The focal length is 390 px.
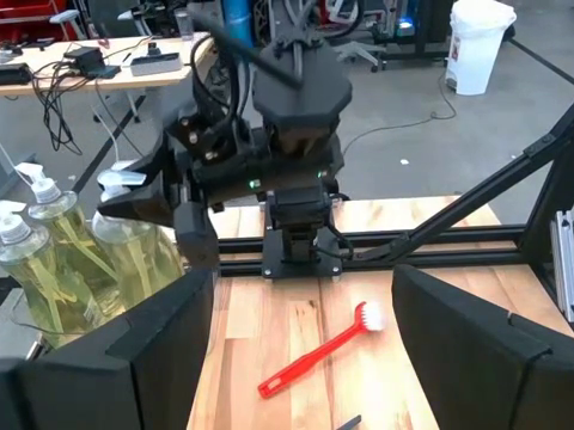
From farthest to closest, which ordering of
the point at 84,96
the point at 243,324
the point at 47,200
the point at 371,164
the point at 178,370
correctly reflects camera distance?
the point at 84,96 > the point at 371,164 > the point at 243,324 > the point at 47,200 > the point at 178,370

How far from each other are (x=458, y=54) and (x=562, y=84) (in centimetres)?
96.3

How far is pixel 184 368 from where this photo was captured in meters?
0.080

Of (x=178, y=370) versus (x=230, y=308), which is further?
(x=230, y=308)

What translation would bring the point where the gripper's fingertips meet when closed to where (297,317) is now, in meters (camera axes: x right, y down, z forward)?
(0.009, 0.130, 0.458)

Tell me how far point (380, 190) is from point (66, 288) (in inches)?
77.81

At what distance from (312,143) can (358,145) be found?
2.445 metres

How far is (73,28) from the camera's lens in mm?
3051

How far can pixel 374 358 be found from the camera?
1.679 ft

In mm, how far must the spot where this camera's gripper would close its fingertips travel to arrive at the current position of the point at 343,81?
193

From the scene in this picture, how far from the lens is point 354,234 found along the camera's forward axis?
66.9cm

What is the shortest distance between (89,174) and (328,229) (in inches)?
92.11

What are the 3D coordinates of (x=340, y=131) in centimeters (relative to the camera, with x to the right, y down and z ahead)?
(38.2, -60.1, 283.0)

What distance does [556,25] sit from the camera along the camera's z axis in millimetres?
4329

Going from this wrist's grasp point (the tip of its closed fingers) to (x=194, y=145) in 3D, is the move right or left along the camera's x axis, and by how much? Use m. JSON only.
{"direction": "left", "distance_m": 0.077}

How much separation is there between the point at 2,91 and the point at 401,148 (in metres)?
2.233

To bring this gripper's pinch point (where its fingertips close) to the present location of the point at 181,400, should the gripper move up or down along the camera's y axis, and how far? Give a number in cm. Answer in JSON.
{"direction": "down", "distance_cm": 1.9}

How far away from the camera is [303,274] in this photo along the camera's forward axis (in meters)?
0.607

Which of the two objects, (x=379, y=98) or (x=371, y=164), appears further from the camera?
(x=379, y=98)

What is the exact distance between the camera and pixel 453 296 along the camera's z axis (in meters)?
0.085

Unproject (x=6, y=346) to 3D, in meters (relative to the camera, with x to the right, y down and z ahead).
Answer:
(-1.153, 0.543, 1.522)

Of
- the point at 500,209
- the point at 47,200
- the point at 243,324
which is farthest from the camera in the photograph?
the point at 500,209

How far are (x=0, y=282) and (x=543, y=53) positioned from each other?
4648 millimetres

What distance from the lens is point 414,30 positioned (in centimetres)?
373.3

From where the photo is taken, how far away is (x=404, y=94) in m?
3.261

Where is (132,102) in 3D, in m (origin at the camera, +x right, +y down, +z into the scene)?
(-1.301, -0.947, 3.190)
